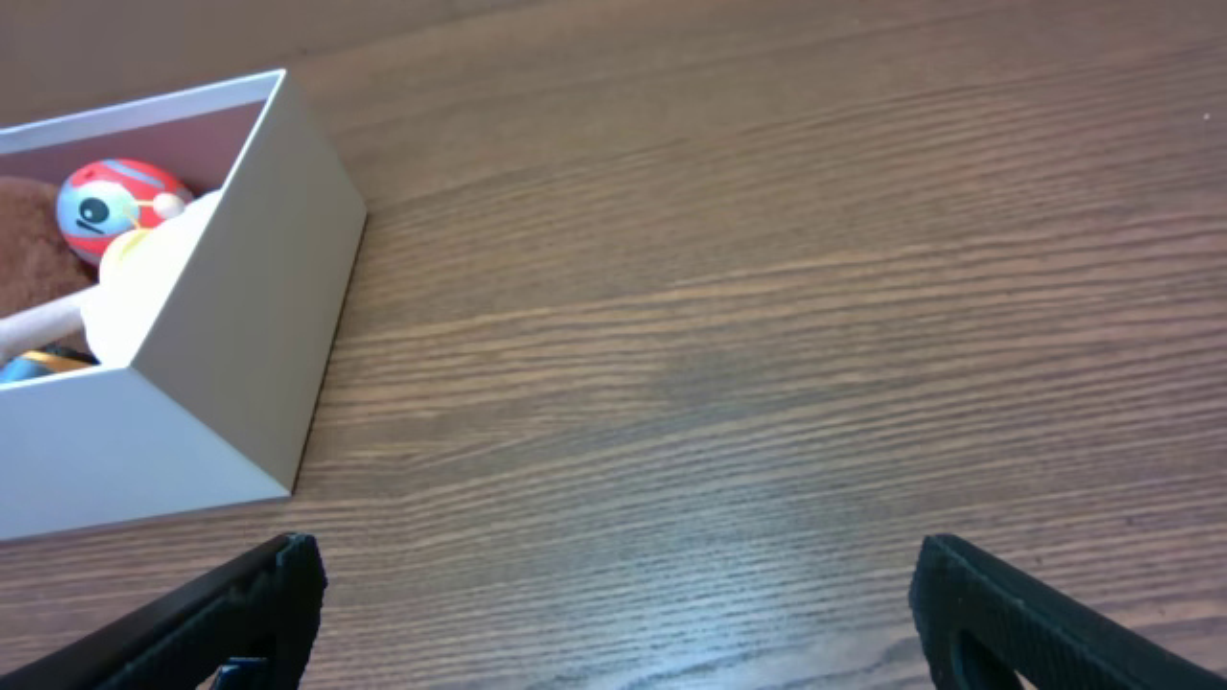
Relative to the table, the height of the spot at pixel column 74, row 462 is 5.1 cm.
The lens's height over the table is 21.4 cm.
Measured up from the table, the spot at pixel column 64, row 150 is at 7.7 cm.
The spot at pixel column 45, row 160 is 7.4 cm above the table.
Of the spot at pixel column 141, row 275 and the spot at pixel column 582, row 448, the spot at pixel column 141, row 275 is higher.
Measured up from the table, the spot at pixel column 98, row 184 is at 8.0 cm.
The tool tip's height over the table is 12.0 cm.
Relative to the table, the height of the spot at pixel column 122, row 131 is 8.0 cm.
